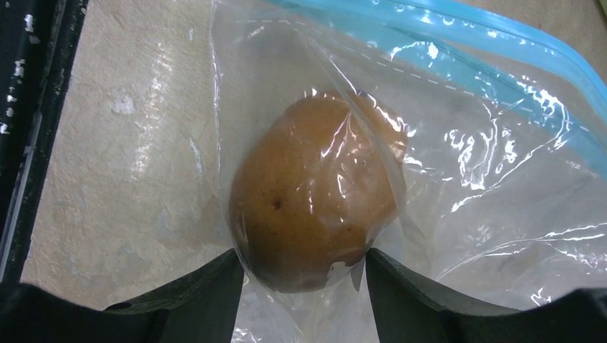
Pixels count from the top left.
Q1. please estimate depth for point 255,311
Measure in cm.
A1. 17.4

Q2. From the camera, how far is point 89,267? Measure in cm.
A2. 15.6

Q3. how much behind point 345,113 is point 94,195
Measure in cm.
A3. 2.5

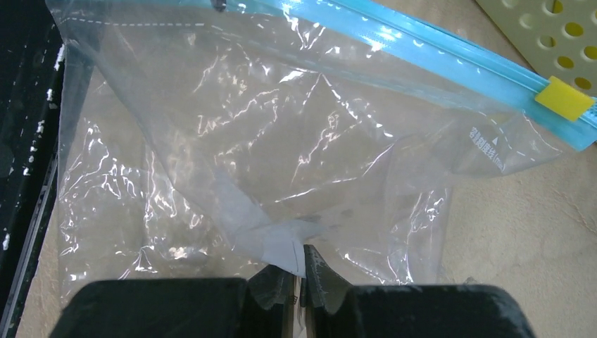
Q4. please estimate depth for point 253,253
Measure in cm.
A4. 17.5

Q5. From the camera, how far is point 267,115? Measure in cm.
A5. 17.9

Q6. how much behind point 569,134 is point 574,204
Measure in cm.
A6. 7.0

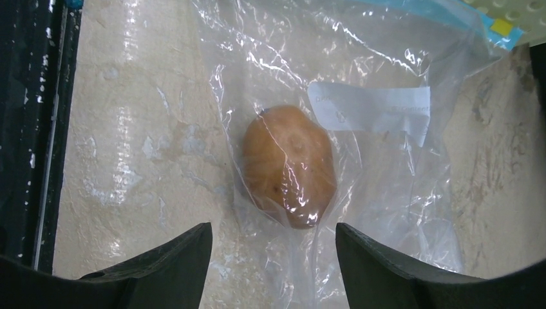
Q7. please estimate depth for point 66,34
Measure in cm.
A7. 19.6

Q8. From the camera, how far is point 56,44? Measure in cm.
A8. 19.5

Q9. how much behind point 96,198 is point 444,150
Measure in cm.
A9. 6.2

